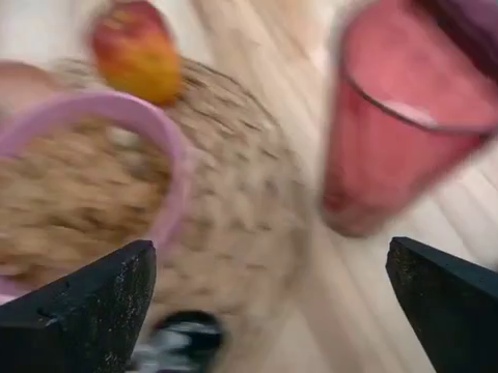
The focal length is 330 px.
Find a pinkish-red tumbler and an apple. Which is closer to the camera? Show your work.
Pinkish-red tumbler: pixel (444, 72), depth ≈ 18.3 cm
Apple: pixel (137, 57), depth ≈ 26.1 cm
Compare the depths: 18.3 < 26.1
Closer: pinkish-red tumbler
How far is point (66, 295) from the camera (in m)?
0.065
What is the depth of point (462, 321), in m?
0.073
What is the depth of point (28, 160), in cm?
22.7
